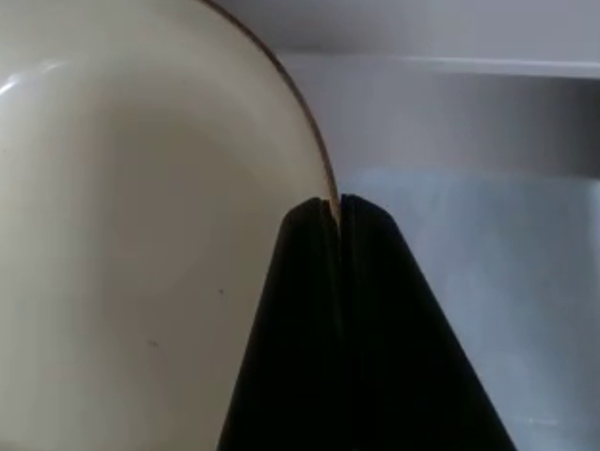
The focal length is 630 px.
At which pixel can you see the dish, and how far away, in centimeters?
(62,254), 16.8 centimeters

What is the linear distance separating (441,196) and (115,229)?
56.4 cm

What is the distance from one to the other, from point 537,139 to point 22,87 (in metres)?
0.472

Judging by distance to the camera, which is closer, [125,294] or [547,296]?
[125,294]

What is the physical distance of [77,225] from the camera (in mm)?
168

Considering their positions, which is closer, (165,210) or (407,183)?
(165,210)

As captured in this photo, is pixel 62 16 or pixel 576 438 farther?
pixel 576 438

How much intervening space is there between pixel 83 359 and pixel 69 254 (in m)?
0.028

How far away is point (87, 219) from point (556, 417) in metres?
0.622

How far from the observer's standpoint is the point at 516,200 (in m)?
0.677

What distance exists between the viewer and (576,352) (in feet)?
2.161

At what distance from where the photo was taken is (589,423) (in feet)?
2.139

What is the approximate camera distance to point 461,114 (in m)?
0.562

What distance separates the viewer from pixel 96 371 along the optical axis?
162mm

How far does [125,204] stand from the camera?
0.167m

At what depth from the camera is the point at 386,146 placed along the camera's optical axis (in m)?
0.573

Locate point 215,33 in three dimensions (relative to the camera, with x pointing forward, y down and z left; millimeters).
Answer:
(149, -46, 20)

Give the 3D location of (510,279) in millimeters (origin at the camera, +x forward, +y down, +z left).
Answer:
(675, 57, -224)
